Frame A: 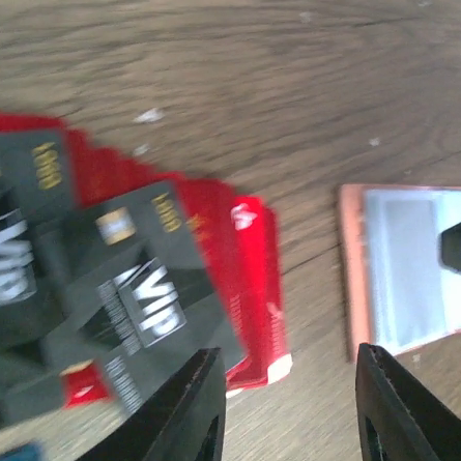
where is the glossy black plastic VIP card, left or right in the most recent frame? Left
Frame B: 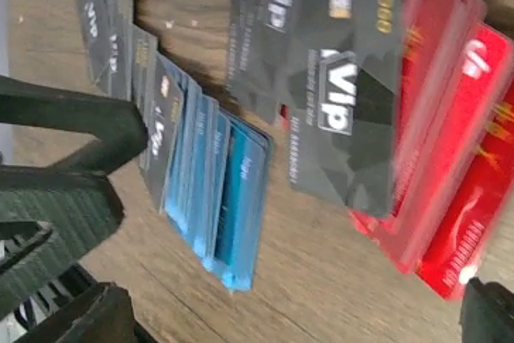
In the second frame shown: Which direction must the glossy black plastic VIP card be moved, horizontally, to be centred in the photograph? Left
